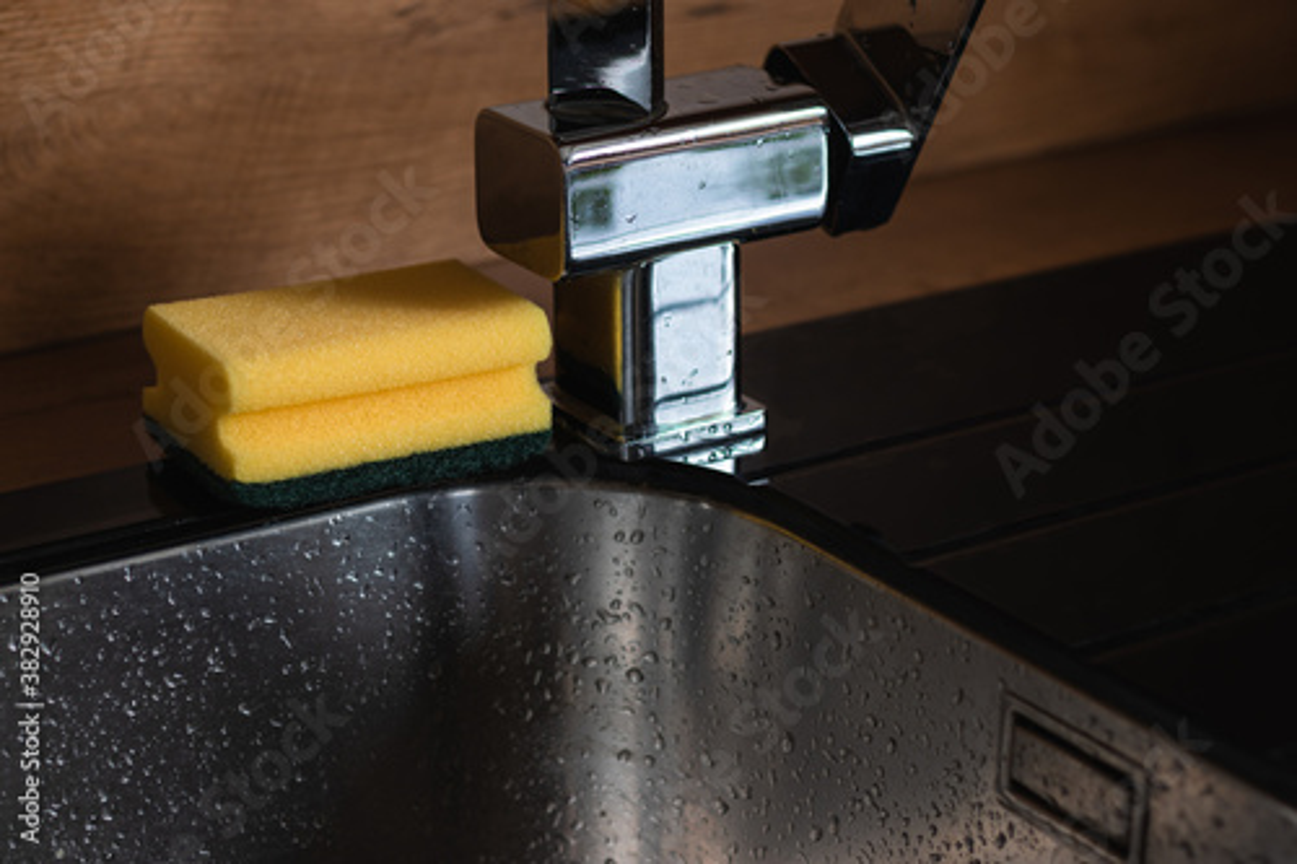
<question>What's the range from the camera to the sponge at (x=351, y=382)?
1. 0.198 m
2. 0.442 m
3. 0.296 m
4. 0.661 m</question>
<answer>4.</answer>
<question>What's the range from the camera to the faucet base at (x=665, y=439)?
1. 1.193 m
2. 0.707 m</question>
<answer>2.</answer>
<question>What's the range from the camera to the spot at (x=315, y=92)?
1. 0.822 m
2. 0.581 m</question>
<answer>1.</answer>
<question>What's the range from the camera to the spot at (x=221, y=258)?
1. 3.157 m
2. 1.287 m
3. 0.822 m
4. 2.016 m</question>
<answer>3.</answer>
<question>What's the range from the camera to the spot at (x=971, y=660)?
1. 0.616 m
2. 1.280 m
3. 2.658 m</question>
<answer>1.</answer>
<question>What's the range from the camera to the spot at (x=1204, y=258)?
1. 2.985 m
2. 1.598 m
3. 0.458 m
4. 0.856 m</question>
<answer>4.</answer>
